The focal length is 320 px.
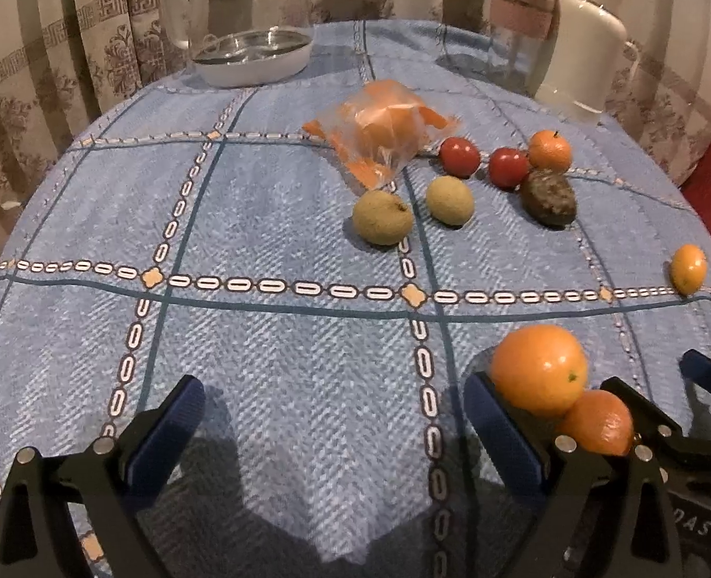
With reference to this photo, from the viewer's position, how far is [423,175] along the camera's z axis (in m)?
0.202

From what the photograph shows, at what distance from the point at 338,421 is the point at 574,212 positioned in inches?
7.46

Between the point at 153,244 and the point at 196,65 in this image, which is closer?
the point at 153,244

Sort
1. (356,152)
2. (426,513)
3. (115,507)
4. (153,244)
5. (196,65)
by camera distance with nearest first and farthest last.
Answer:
1. (115,507)
2. (426,513)
3. (153,244)
4. (356,152)
5. (196,65)

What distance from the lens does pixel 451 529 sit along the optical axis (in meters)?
0.086

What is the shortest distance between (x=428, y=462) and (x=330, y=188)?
5.99 inches

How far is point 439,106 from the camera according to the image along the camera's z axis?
0.264 meters

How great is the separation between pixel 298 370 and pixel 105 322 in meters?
0.097

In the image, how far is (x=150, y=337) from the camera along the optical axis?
121 millimetres

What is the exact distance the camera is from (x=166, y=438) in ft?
0.242

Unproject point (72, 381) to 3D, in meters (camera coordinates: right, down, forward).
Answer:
(-0.126, 0.043, 0.098)

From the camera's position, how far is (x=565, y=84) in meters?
0.300

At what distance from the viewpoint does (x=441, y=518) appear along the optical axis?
0.089 m

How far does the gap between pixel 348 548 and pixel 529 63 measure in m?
0.540

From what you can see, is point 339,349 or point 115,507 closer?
point 115,507

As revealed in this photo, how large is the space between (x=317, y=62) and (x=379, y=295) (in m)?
0.359

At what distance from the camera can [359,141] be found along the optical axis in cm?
18.1

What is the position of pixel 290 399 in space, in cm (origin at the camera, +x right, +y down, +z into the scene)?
(-2.4, 4.2, 11.4)

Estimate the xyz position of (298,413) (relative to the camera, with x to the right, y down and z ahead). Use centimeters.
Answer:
(-2.0, 4.6, 11.1)

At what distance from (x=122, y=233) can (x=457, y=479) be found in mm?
206

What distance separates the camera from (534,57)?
0.313 metres

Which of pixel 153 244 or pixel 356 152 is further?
pixel 356 152

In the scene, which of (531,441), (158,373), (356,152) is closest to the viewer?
(531,441)
